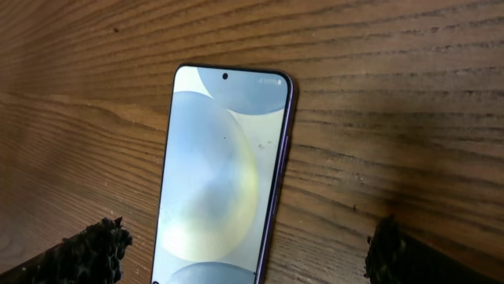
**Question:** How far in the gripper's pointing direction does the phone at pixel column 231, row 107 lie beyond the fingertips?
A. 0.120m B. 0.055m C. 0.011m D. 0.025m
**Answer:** B. 0.055m

